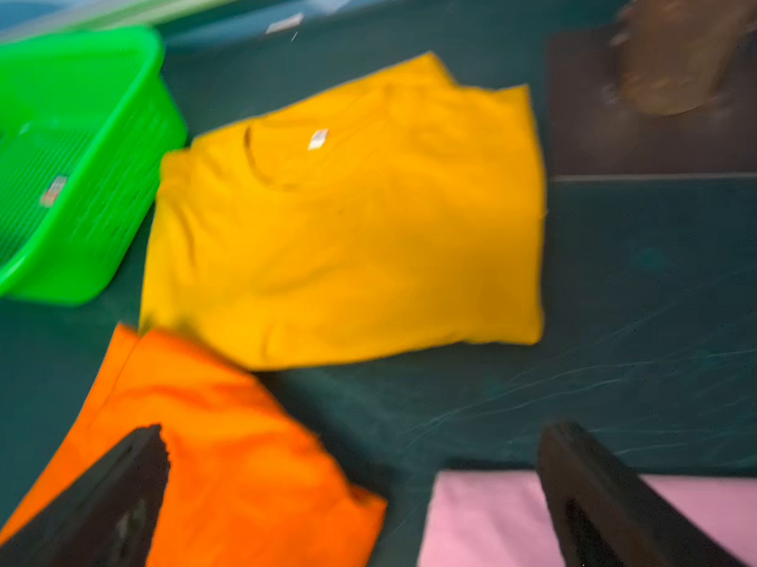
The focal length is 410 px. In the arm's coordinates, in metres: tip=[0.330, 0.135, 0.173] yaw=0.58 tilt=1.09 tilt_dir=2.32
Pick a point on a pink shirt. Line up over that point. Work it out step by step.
Pink shirt: pixel (488, 533)
Where the gripper would land: (438, 505)
Error right in the picture ≈ 0.023 m
Error up in the picture ≈ -0.012 m
Picture right, in the arm's axes = (cos(yaw), sin(yaw)) = (cos(0.58), sin(0.58)) = (0.836, 0.548)
Picture up, in the arm's axes = (-sin(yaw), cos(yaw)) = (-0.548, 0.836)
Move = error right × picture right + error up × picture up = 0.023 × (0.836, 0.548) + (-0.012) × (-0.548, 0.836) = (0.026, 0.003) m
New position = tip + move = (0.330, 0.135) + (0.026, 0.003) = (0.356, 0.138) m
Distance to move = √(0.026² + 0.003²) = 0.026 m
Lined up already (within 0.02 m)? 0.026 ≥ 0.02, so no
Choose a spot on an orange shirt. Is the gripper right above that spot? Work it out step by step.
Orange shirt: pixel (217, 446)
Where the gripper would land: (438, 505)
Error right in the picture ≈ -0.132 m
Error up in the picture ≈ 0.030 m
Picture right, in the arm's axes = (cos(yaw), sin(yaw)) = (cos(0.58), sin(0.58)) = (0.836, 0.548)
Picture up, in the arm's axes = (-sin(yaw), cos(yaw)) = (-0.548, 0.836)
Move = error right × picture right + error up × picture up = -0.132 × (0.836, 0.548) + 0.030 × (-0.548, 0.836) = (-0.127, -0.047) m
New position = tip + move = (0.330, 0.135) + (-0.127, -0.047) = (0.203, 0.088) m
Distance to move = √((-0.127)² + (-0.047)²) = 0.135 m
Lined up (within 0.02 m)? 0.135 ≥ 0.02, so no
